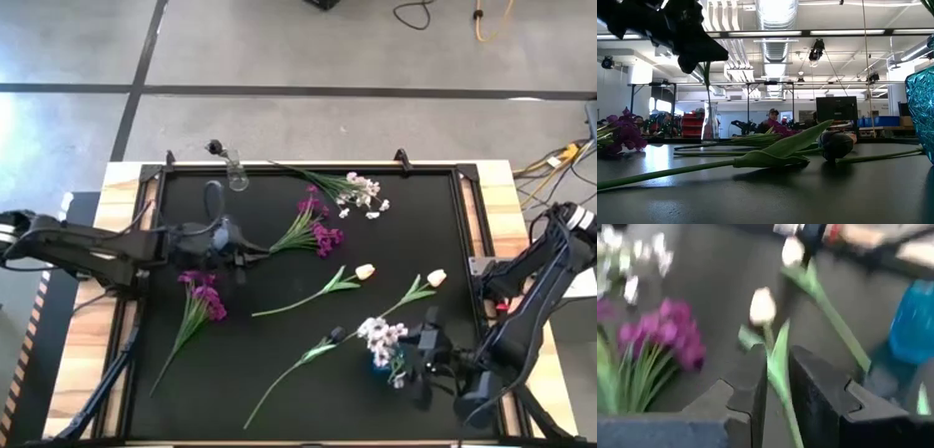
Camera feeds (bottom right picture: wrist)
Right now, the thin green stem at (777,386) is 21.8 cm from the gripper tips.
